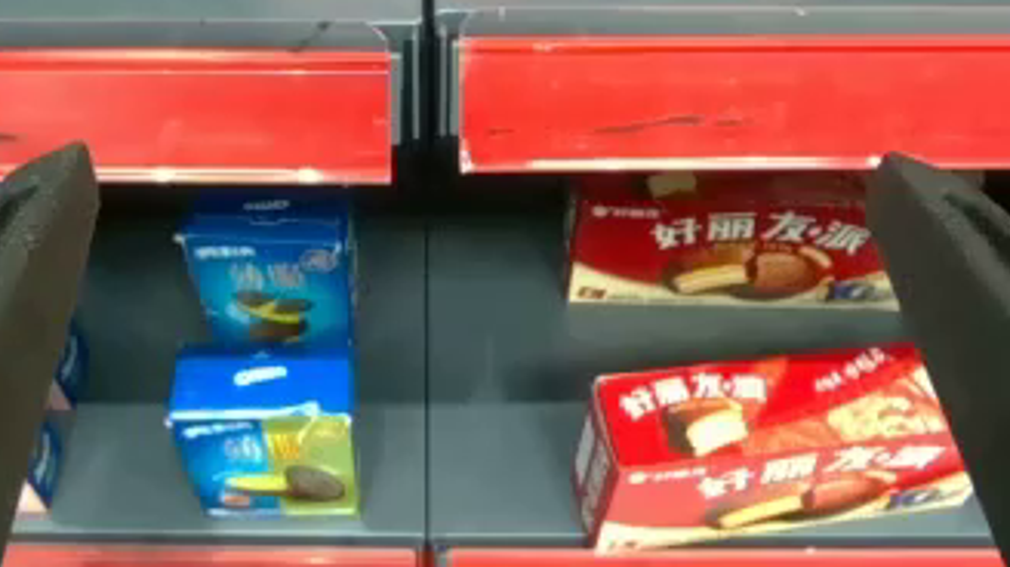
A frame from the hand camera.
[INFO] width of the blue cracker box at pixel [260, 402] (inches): 3.7
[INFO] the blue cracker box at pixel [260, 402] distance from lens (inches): 21.1
